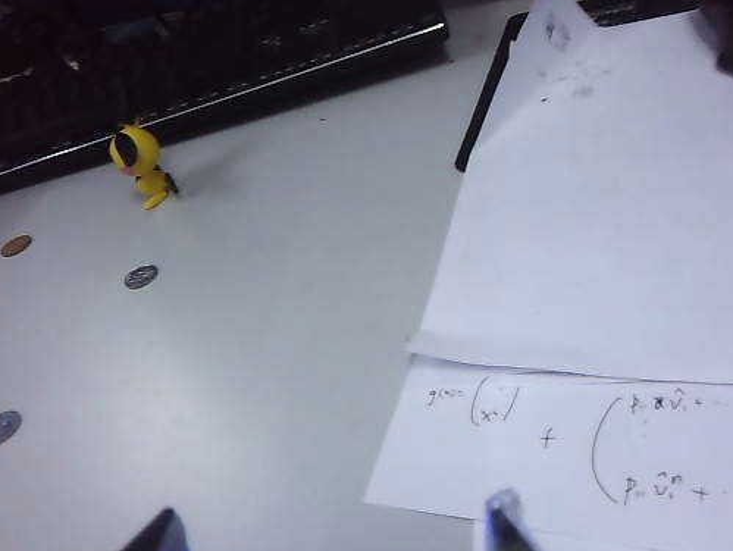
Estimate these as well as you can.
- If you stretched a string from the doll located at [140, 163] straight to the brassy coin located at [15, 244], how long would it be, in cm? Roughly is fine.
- about 11 cm
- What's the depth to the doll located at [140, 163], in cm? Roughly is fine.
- about 42 cm
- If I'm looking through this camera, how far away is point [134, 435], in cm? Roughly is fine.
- about 29 cm
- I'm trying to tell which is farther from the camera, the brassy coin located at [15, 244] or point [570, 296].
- the brassy coin located at [15, 244]
